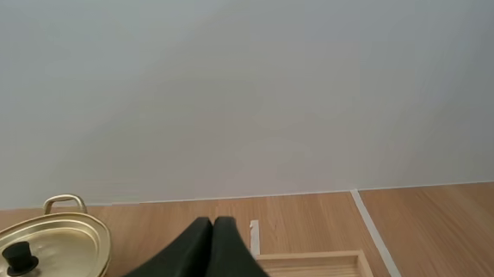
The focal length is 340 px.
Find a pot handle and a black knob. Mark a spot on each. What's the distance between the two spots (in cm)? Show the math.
Pot handle: at (69, 197), depth ≈ 41.8 cm
Black knob: at (19, 257), depth ≈ 32.3 cm
Offset in the image plane ≈ 4.3 cm
Depth offset = 41.8 − 32.3 = 9.5 cm
Straight-line distance = √(offset in the image plane² + depth offset²) = √(4.3² + 9.5²) = 10.4 cm
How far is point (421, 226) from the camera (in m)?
0.46
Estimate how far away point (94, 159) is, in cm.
50.8
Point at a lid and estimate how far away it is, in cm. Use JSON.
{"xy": [41, 262], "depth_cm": 33.9}
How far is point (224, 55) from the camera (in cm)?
43.3
